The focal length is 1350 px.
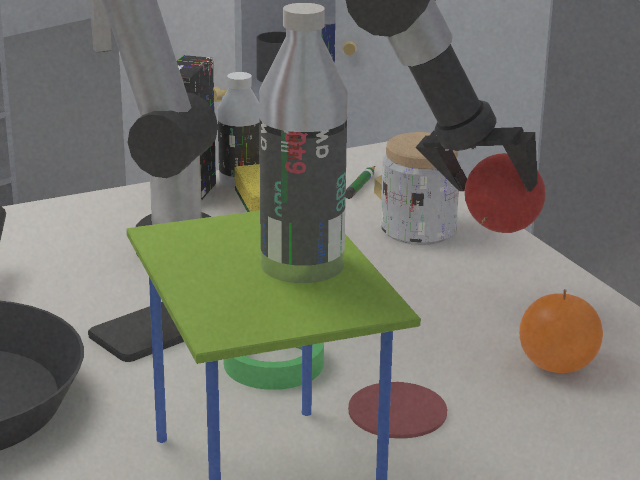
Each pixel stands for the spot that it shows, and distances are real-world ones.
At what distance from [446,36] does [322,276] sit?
1.136 ft

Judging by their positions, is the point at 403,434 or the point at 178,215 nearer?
the point at 403,434

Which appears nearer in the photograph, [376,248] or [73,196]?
[376,248]

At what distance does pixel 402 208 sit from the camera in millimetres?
1548

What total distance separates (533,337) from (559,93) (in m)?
3.021

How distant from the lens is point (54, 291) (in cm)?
145.1

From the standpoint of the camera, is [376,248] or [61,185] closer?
[376,248]

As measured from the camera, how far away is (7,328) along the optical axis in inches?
52.26

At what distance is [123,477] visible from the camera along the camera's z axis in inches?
45.02

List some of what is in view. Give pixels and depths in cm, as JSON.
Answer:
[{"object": "bottle", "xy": [303, 154], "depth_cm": 99.1}]

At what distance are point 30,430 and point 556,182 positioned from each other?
2537 millimetres

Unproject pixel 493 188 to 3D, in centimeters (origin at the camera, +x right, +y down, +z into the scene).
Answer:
(17.3, -5.1, 135.1)

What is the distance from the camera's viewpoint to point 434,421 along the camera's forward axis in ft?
4.002

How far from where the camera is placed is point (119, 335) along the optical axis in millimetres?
1348

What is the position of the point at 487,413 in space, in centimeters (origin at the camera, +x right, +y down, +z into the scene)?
(15.3, 15.9, 124.0)

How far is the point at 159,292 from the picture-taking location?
1.028 metres

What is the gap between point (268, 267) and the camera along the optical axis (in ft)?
3.428

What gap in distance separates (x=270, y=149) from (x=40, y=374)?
0.415 metres
